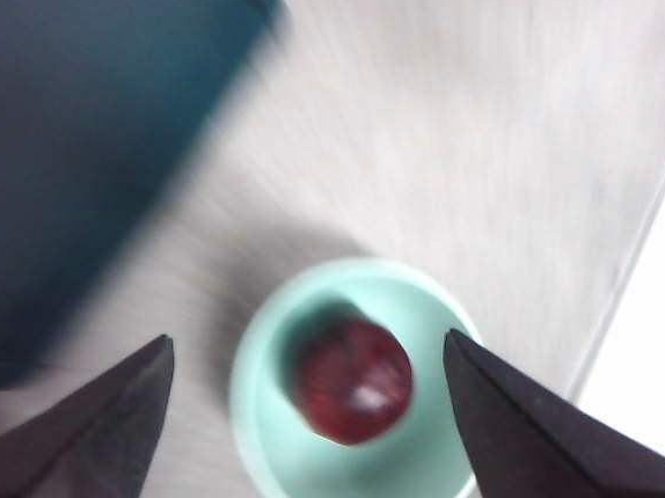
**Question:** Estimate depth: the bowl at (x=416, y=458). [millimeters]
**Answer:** It's 275 mm away.

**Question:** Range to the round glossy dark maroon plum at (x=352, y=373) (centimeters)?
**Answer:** Roughly 23.9 cm.

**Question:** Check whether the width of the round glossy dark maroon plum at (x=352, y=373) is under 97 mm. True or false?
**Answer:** True

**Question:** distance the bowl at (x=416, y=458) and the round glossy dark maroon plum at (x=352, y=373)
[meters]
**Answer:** About 0.074 m, straight-line.

